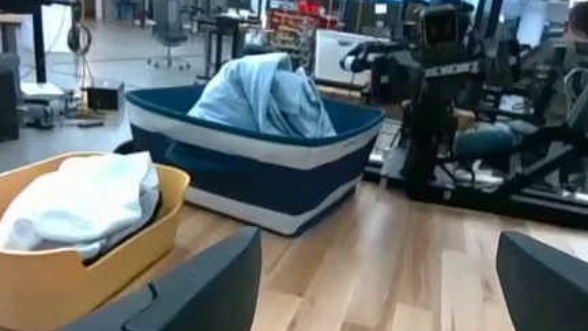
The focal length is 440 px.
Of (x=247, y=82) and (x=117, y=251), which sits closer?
(x=117, y=251)

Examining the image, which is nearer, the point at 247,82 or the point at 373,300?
the point at 373,300

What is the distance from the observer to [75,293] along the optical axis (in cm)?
34.9

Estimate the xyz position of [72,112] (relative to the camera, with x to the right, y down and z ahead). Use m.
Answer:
(-1.961, -0.470, 4.167)

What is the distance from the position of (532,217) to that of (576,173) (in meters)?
0.126

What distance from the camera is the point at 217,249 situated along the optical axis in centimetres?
9.4

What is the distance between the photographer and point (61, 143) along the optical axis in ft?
11.784

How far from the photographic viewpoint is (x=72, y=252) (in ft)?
1.080

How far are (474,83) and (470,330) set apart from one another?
324 millimetres

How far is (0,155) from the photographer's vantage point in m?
3.222

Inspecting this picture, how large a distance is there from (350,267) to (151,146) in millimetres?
293

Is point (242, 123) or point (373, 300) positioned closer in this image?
point (373, 300)

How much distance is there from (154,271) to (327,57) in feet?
5.843

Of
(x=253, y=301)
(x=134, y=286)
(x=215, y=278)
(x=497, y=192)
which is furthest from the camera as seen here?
(x=497, y=192)

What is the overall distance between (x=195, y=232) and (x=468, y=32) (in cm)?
43.9

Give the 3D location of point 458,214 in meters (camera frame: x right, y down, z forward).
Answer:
(0.260, 0.077, 0.672)

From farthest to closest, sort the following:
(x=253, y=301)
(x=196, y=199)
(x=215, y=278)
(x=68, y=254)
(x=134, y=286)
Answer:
(x=196, y=199)
(x=134, y=286)
(x=68, y=254)
(x=253, y=301)
(x=215, y=278)

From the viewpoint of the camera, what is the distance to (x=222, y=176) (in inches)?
21.38

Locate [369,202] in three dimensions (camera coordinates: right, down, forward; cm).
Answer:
(12.1, 5.8, 68.9)

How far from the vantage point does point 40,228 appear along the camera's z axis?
36.7cm

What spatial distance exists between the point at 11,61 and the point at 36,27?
2.444 ft

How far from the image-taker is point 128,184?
429 mm

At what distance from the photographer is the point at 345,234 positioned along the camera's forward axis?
568mm
